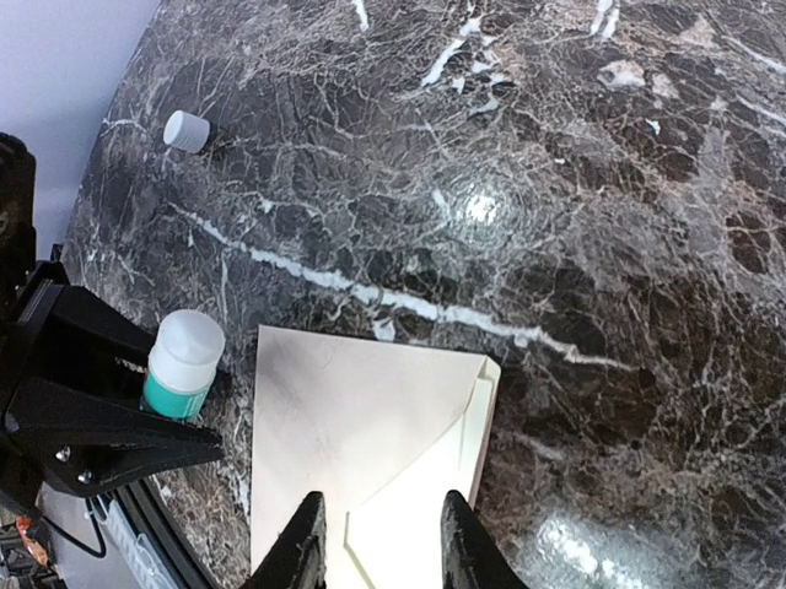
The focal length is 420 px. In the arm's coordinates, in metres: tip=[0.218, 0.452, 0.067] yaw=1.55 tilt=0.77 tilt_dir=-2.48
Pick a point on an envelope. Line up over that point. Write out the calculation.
Envelope: pixel (377, 426)
Where the gripper would land: (461, 461)
Error right in the picture ≈ -0.034 m
Error up in the picture ≈ 0.010 m
Picture right, in the arm's axes = (cos(yaw), sin(yaw)) = (cos(1.55), sin(1.55)) = (0.021, 1.000)
Picture up, in the arm's axes = (-sin(yaw), cos(yaw)) = (-1.000, 0.021)
Move = error right × picture right + error up × picture up = -0.034 × (0.021, 1.000) + 0.010 × (-1.000, 0.021) = (-0.011, -0.034) m
Target = tip + move = (0.218, 0.452) + (-0.011, -0.034) = (0.207, 0.418) m
Length of the move = √((-0.011)² + (-0.034)²) = 0.036 m
Lined up already (within 0.02 m)? 0.036 ≥ 0.02, so no
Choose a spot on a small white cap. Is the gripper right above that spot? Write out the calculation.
Small white cap: pixel (187, 131)
Where the gripper would land: (461, 461)
Error right in the picture ≈ -0.164 m
Error up in the picture ≈ 0.171 m
Picture right, in the arm's axes = (cos(yaw), sin(yaw)) = (cos(1.55), sin(1.55)) = (0.021, 1.000)
Picture up, in the arm's axes = (-sin(yaw), cos(yaw)) = (-1.000, 0.021)
Move = error right × picture right + error up × picture up = -0.164 × (0.021, 1.000) + 0.171 × (-1.000, 0.021) = (-0.174, -0.160) m
Target = tip + move = (0.218, 0.452) + (-0.174, -0.160) = (0.044, 0.292) m
Length of the move = √((-0.174)² + (-0.160)²) = 0.236 m
Lined up (within 0.02 m)? 0.236 ≥ 0.02, so no
